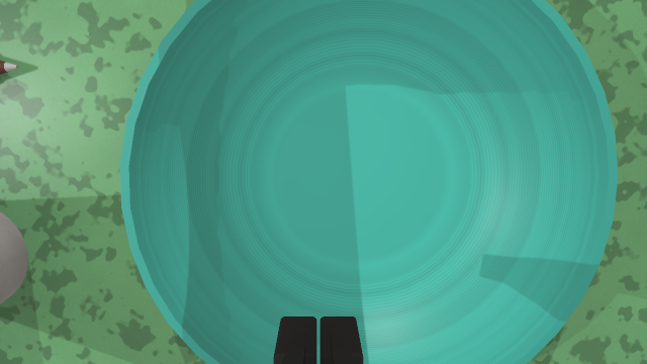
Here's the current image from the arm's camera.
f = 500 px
Seen from the camera, the bowl located at [370, 176] lies at a depth of 21 centimetres.
Pixel [179, 41] appears at a camera distance of 17 centimetres.
For pixel [11, 332] versus pixel [159, 288], closer to the camera is pixel [159, 288].
A string stretched from pixel [159, 288] to the bowl located at [370, 176] would measure 9 centimetres.
The direct distance between pixel [179, 41] and pixel [348, 80] works out to 7 centimetres.
In this image, the depth of pixel [348, 80] is roughly 20 centimetres.
